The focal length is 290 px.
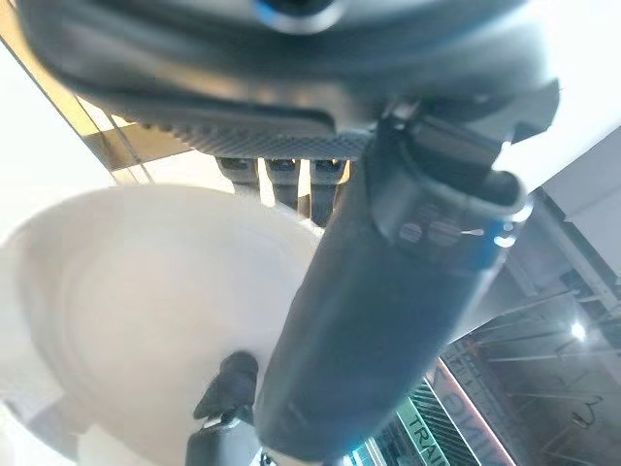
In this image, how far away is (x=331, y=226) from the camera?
64 mm

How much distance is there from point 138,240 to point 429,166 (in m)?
0.144

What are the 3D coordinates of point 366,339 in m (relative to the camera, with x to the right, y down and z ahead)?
(0.009, 0.020, 0.064)

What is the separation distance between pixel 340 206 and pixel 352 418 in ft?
0.172

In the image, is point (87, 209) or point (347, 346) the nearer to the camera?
point (347, 346)

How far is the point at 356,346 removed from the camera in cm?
6.5

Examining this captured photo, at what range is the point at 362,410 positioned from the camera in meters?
0.072

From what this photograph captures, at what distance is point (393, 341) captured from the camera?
0.062m

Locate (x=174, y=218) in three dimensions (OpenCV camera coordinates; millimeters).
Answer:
(-65, -12, 130)

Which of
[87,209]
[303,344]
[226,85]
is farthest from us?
[87,209]

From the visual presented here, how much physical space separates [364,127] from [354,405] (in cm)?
6.3

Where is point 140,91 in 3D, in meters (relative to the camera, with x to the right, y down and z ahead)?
(-0.031, -0.026, 0.050)

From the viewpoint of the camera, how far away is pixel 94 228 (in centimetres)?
13.7

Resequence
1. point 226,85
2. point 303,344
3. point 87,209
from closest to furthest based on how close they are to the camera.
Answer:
1. point 226,85
2. point 303,344
3. point 87,209

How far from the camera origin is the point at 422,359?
0.210 ft

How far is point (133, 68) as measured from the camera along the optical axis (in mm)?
47

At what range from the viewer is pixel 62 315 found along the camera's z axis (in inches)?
6.33

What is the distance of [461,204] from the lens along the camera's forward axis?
50 mm

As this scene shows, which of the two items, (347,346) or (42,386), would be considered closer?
(347,346)

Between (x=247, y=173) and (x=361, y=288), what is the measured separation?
3.17 inches

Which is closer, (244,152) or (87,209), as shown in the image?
(244,152)

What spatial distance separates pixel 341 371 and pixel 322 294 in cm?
1.9
